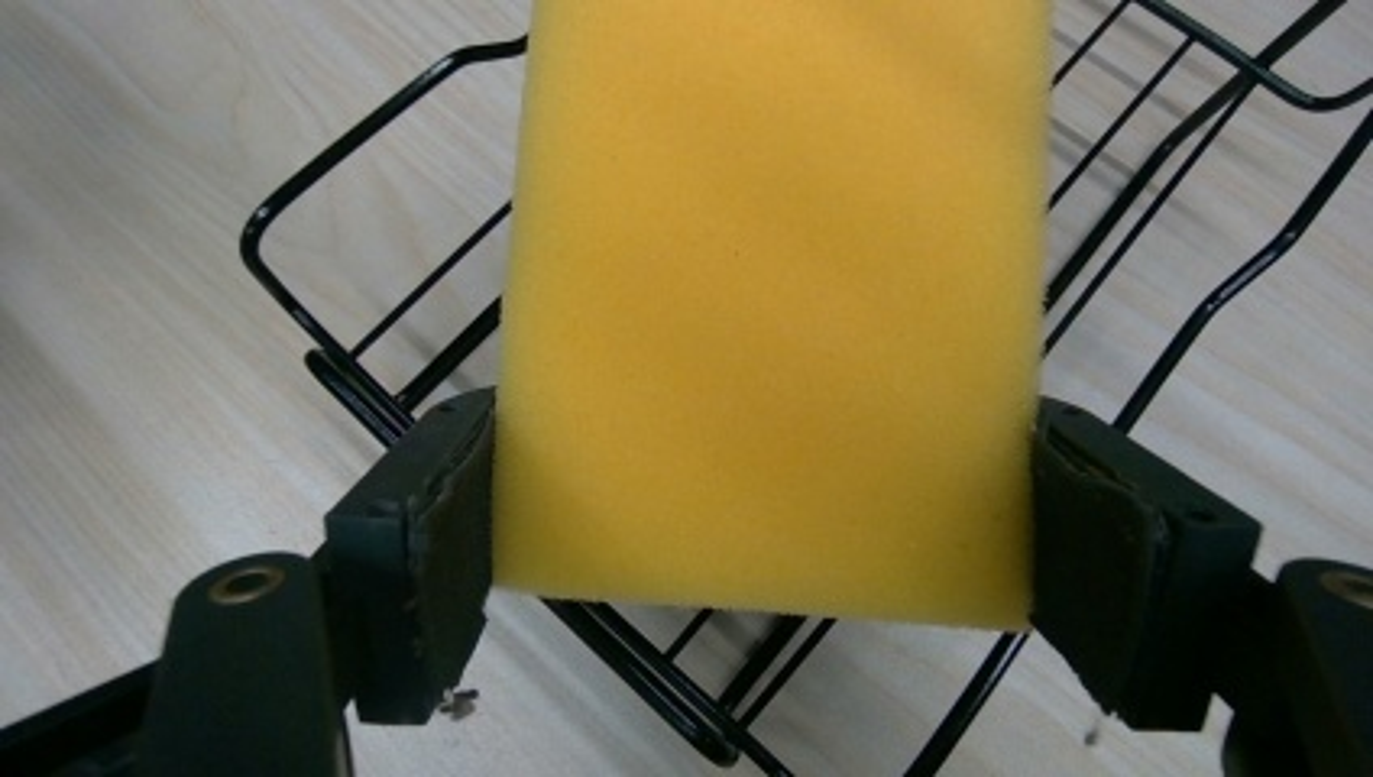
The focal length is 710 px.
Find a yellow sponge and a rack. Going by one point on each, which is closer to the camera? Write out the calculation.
Yellow sponge: at (765, 409), depth ≈ 8.7 cm
Rack: at (714, 720), depth ≈ 11.5 cm
Comparison: 8.7 < 11.5
Closer: yellow sponge
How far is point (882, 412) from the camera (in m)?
0.086
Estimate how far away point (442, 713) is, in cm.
15.5
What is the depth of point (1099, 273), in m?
0.186
